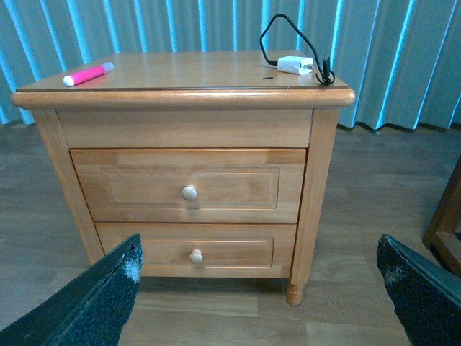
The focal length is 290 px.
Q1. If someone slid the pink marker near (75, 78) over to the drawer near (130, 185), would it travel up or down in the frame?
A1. Down.

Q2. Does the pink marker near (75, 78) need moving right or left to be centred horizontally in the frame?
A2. Right.

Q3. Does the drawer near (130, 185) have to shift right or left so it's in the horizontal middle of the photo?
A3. Right.

